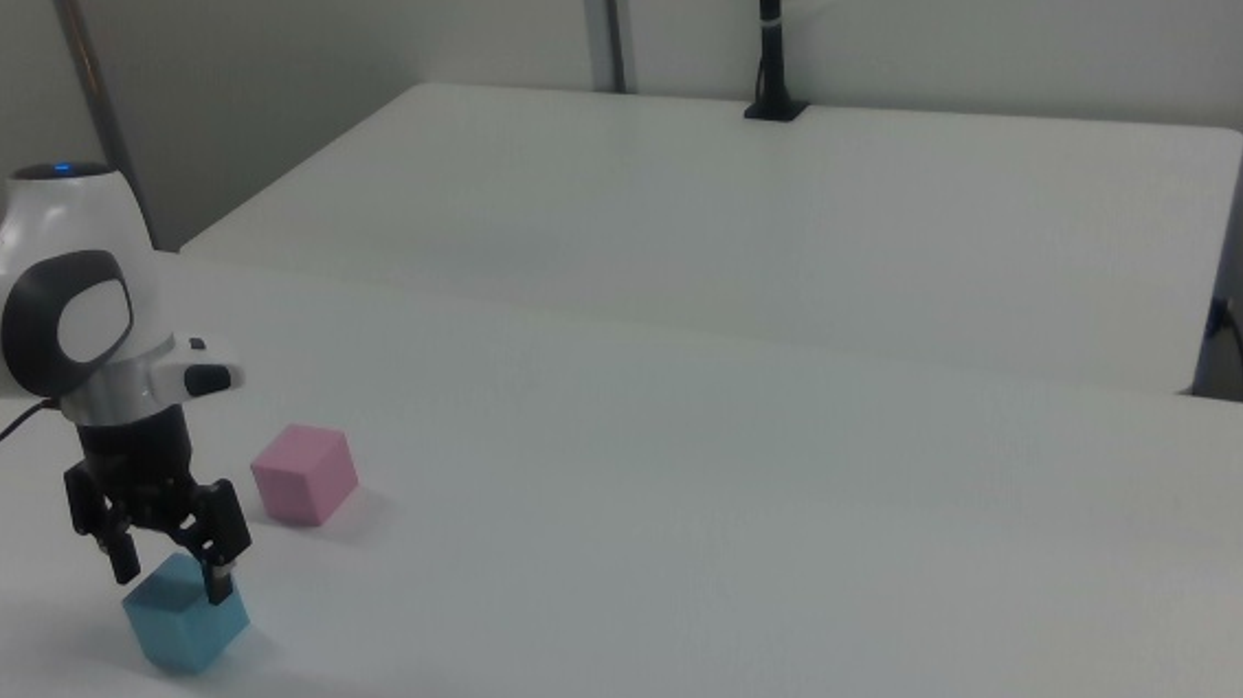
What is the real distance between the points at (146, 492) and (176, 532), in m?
0.04
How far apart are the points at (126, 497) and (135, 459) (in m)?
0.06
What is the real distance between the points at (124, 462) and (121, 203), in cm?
19.0
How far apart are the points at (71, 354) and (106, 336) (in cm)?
3.3
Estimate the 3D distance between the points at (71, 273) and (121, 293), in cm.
4.6
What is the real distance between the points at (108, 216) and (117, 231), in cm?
1.2
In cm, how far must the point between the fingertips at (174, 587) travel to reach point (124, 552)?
5.0
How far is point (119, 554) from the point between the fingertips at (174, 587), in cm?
5.1
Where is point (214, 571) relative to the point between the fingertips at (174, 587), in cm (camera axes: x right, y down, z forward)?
4.2, -1.8, -3.9
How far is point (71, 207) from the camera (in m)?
0.87
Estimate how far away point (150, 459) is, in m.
0.97
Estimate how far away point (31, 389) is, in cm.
83.9
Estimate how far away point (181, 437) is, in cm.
99.3
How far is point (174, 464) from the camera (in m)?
0.99
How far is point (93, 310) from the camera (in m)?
0.86
